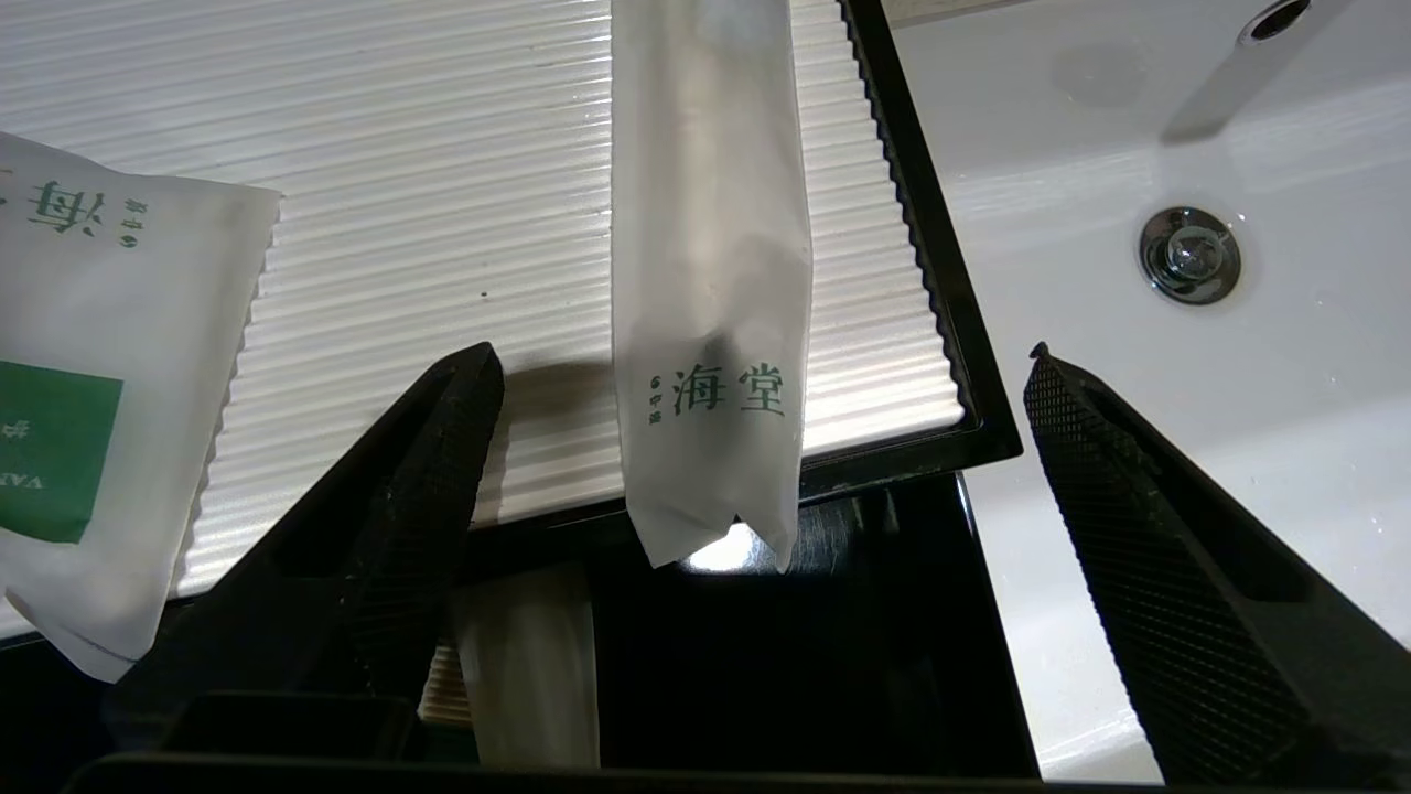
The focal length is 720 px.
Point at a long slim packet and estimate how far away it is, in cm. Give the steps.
Pixel: (711, 277)
Edge pixels: (613, 285), (811, 285)
Span in pixels = 811 - 613 = 198 px
True span ~ 3.8 cm
Depth = focal length * true span / span in pixels = 720 * 3.8 / 198 = 13.8 cm
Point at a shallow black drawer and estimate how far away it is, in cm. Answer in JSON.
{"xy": [794, 662], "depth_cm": 18.0}
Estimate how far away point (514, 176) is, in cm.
14.6
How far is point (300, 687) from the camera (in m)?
0.063
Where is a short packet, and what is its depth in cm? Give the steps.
Pixel: (100, 419)
Edge pixels: (41, 632), (138, 176)
Span in pixels = sqrt((138 - 41)**2 + (632 - 176)**2) = 466 px
True span ~ 7.7 cm
Depth = focal length * true span / span in pixels = 720 * 7.7 / 466 = 11.9 cm
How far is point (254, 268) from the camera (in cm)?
13.7
